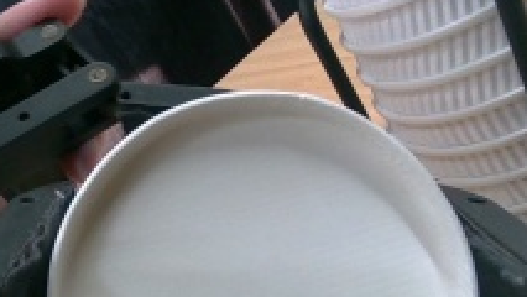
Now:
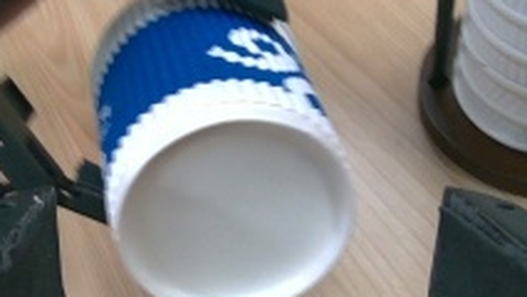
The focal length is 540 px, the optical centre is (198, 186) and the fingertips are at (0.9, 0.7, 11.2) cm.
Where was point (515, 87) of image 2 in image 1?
[477, 182]
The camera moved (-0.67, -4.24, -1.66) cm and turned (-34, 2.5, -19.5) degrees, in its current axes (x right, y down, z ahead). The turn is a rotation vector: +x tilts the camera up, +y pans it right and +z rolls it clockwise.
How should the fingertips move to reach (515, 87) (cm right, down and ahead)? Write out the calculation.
Match in image 1: (477, 182)
Lens distortion: small
Without the rotation = (477, 182) rotated by (34, -2.5, 19.5) degrees = (527, -58)
Shift in y = -58 − 87 = -145 px
Pixels from centre = -58 − 186 = -244 px
Depth = (focal length × move down − pixels from centre × move ahead) / shift = (540 × (-4.24) − (-244) × (-1.66)) / (-145) = (-2289.6 − 405.04) / (-145) = -2694.64 / (-145) = 18.6 cm
Right of the camera = (x − centre x) × depth / focal length = (515 − 198) × 18.6 / 540 = 10.9 cm
Down from the camera = (y − centre y) × depth / focal length = (87 − 186) × 18.6 / 540 = -3.4 cm
From the fingertips = (right, down, depth) − fingertips = (10.9, -3.4, 18.6) − (0.9, 0.7, 11.2) = (10.0, -4.1, 7.4) cm
If I closed now, would that point be between the fingertips? no
